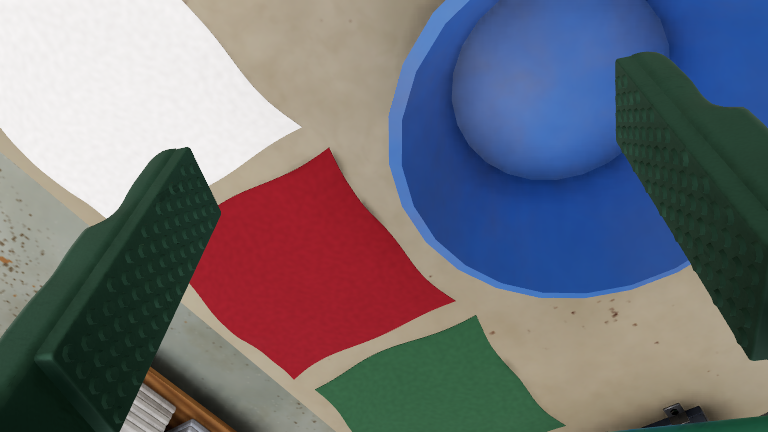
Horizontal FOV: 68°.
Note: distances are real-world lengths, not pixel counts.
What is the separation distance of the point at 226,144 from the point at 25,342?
0.495 meters

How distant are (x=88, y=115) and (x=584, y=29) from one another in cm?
46.9

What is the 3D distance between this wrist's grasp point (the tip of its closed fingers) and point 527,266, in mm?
391

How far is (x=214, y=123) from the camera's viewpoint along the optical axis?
0.559 m

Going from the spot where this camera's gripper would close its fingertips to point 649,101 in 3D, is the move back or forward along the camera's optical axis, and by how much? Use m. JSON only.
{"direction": "back", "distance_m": 0.033}

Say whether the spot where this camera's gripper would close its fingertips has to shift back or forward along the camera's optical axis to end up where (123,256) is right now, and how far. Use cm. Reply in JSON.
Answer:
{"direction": "back", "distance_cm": 3.1}

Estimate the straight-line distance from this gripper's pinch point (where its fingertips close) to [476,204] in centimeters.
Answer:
39.2

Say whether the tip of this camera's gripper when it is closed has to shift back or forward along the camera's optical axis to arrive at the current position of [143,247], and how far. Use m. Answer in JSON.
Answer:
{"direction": "back", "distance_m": 0.026}

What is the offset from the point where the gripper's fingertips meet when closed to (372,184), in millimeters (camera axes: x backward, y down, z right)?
(-445, -14, -15)

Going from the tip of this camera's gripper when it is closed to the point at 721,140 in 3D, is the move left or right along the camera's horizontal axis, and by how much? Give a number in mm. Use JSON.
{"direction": "right", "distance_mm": 51}

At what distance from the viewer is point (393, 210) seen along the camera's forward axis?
0.605 meters

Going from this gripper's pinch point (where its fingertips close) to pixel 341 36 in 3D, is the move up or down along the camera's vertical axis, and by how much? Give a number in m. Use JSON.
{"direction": "up", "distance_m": 0.141}

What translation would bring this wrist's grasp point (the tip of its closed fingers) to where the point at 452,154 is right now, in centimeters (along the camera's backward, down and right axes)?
(-38.1, -3.8, 5.9)

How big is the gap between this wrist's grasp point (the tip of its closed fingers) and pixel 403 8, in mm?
385

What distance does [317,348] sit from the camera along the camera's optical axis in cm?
71.8

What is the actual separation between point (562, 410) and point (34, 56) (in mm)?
728

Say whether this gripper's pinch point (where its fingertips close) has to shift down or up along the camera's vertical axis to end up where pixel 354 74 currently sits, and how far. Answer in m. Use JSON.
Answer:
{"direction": "up", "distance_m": 0.112}

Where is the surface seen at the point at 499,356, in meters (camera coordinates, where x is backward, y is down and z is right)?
(-0.714, 0.174, 0.143)

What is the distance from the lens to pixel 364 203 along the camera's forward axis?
0.602m

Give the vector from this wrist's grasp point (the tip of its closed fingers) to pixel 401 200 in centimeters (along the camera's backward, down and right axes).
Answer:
(-31.3, 0.6, 1.0)
